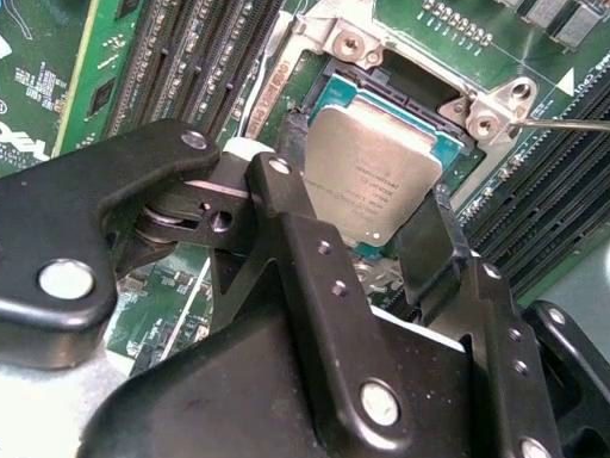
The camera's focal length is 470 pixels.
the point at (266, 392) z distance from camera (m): 0.064
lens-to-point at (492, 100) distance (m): 0.132
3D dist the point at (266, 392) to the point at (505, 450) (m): 0.035
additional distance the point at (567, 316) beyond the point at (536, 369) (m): 0.028
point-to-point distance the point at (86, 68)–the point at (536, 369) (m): 0.118
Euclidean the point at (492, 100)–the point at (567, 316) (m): 0.062
